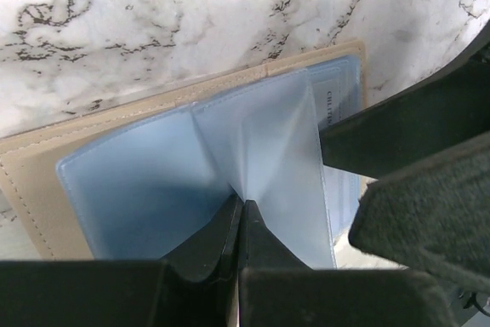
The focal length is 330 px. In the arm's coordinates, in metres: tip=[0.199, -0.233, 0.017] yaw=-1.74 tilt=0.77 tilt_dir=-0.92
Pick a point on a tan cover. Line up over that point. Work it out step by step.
Tan cover: pixel (22, 160)
Going straight down, the gripper lands at: (233, 204)
Error right in the picture ≈ -0.075 m
Error up in the picture ≈ 0.035 m
Picture right, in the arm's axes = (cos(yaw), sin(yaw)) = (cos(-1.74), sin(-1.74)) = (-0.168, -0.986)
Picture up, in the arm's axes = (-sin(yaw), cos(yaw)) = (0.986, -0.168)
Move = error right * picture right + error up * picture up = -0.075 * (-0.168, -0.986) + 0.035 * (0.986, -0.168) = (0.047, 0.068) m
New position = tip + move = (0.199, -0.233) + (0.047, 0.068) = (0.246, -0.165) m
Distance to move = sqrt(0.047^2 + 0.068^2) = 0.083 m
Lined up already (within 0.02 m)? 0.083 >= 0.02, so no
